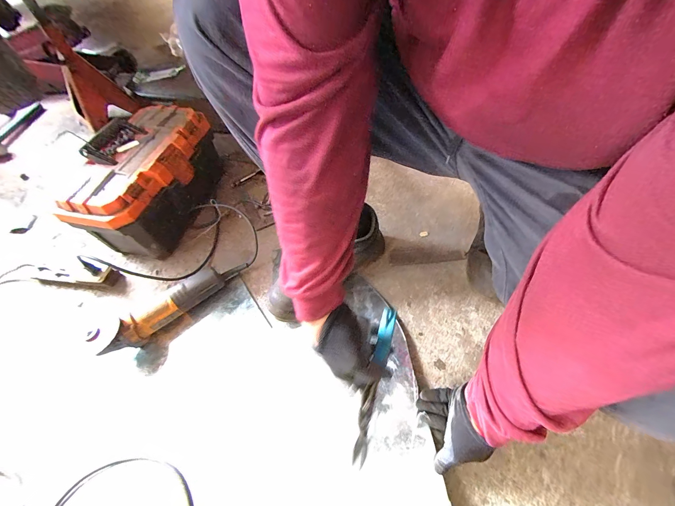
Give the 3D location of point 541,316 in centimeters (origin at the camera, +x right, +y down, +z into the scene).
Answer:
(16.5, 5.1, 23.3)

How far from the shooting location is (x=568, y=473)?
450 millimetres

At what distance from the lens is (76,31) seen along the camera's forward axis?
3.645 ft

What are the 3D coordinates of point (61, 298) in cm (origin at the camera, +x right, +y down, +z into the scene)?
(-67.5, 11.2, 70.2)

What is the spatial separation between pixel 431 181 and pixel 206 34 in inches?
26.19

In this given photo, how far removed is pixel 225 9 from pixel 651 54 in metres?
0.330

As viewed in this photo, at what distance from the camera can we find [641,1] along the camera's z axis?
151 millimetres

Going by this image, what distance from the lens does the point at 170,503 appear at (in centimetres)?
52.2

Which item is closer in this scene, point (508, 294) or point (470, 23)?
point (470, 23)

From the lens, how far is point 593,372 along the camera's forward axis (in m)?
0.216

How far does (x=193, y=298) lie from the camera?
2.054ft

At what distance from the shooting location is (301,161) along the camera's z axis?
27.4cm

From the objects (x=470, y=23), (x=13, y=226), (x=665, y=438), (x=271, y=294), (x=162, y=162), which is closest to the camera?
(x=470, y=23)

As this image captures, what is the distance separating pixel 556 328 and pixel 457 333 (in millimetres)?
373

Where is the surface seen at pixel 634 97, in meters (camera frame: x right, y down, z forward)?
(0.189, -0.099, 0.183)

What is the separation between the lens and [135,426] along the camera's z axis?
590 millimetres

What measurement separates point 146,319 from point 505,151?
677 millimetres

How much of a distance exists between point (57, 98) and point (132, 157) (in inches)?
48.71

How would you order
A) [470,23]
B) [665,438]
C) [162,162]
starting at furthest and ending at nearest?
[162,162] > [665,438] > [470,23]

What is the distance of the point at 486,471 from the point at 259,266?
0.585m

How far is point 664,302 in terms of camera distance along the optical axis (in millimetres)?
165

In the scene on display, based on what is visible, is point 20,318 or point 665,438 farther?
point 20,318

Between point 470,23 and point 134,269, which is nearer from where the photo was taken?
point 470,23
